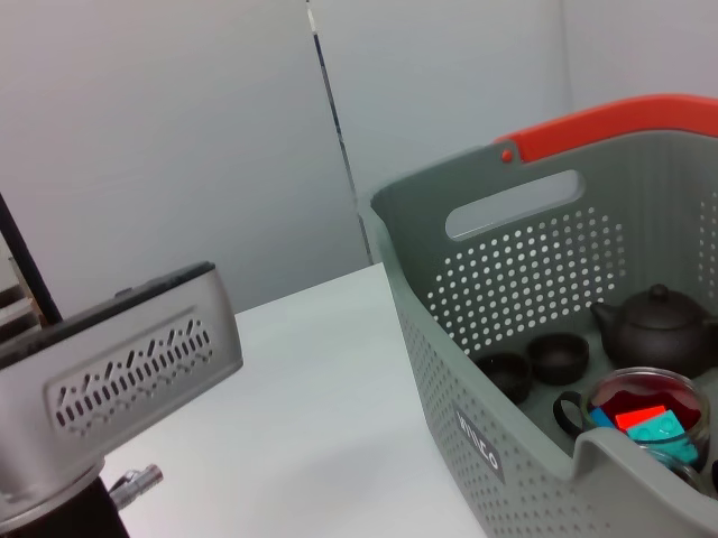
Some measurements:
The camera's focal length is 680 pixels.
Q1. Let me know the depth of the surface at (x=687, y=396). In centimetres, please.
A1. I'd estimate 44.0 centimetres.

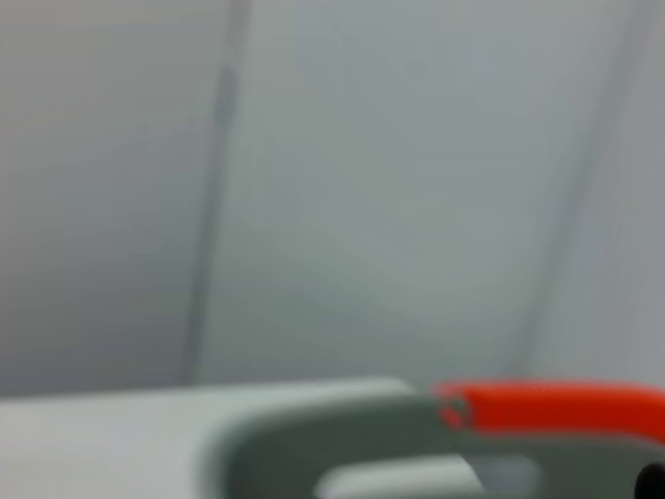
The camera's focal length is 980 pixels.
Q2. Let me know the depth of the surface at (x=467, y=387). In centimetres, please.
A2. I'd estimate 45.0 centimetres.

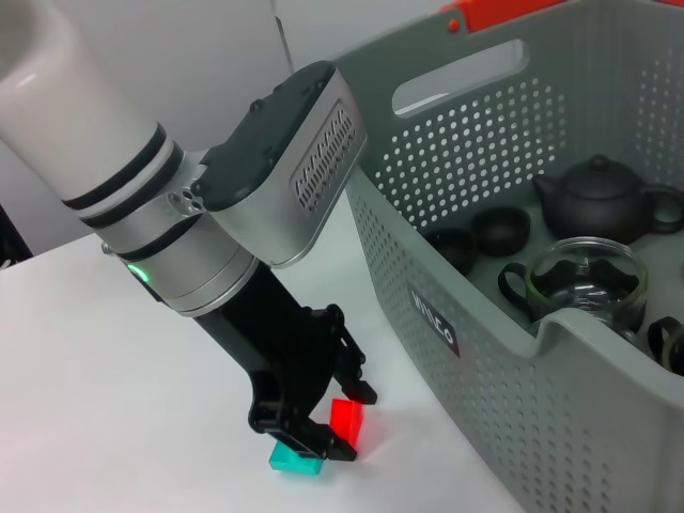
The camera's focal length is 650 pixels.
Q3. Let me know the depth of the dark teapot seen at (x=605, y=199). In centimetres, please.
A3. I'd estimate 48.5 centimetres.

